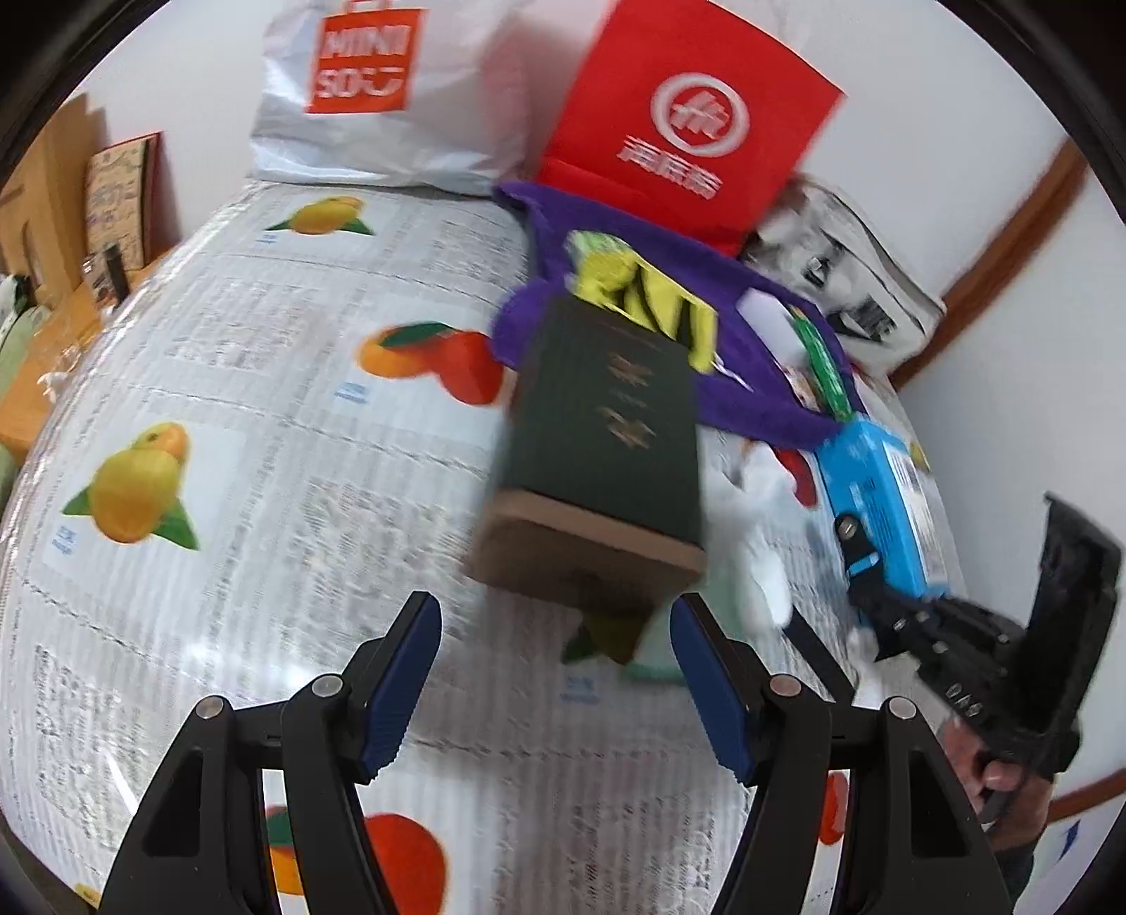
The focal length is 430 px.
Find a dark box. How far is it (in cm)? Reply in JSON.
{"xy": [592, 500], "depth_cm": 13.5}
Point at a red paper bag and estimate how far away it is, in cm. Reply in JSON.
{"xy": [654, 150], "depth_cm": 29.9}
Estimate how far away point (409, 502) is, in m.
0.177
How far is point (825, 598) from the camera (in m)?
0.246
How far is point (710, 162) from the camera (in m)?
0.301
